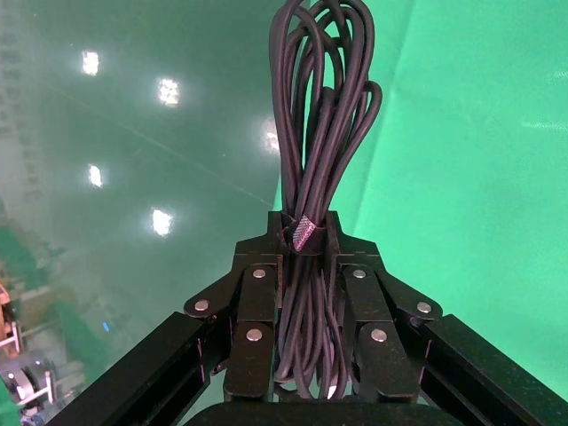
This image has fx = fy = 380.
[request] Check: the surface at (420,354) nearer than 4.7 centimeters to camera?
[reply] No
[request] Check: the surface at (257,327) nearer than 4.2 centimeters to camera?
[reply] No
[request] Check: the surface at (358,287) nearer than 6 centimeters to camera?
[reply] No
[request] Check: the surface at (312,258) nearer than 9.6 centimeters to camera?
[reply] No
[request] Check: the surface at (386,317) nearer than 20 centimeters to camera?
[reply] Yes
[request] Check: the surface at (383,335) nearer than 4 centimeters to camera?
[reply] No
